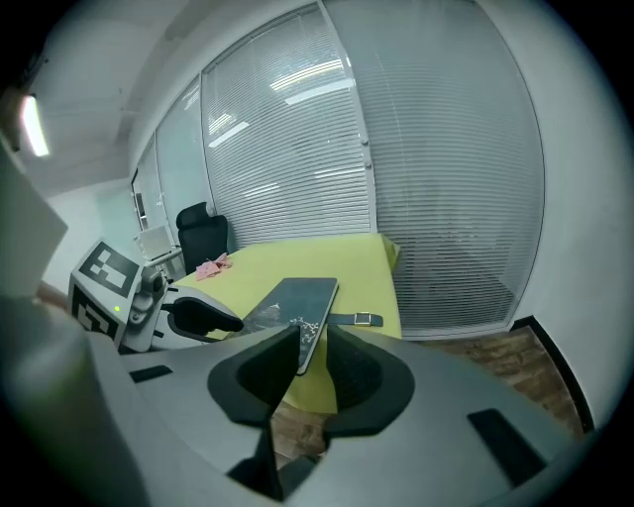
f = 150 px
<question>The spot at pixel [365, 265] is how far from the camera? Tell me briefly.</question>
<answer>39.1 cm or so.</answer>
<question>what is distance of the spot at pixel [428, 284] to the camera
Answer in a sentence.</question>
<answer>The camera is 69.7 cm from the spot at pixel [428, 284].</answer>
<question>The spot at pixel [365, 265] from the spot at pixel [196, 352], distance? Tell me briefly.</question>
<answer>Straight line: 38.7 cm.</answer>
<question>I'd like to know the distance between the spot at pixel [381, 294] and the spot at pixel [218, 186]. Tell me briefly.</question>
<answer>Somewhere around 116.9 cm.</answer>
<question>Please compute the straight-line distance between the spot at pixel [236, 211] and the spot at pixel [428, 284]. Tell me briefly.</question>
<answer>Straight line: 125.4 cm.</answer>
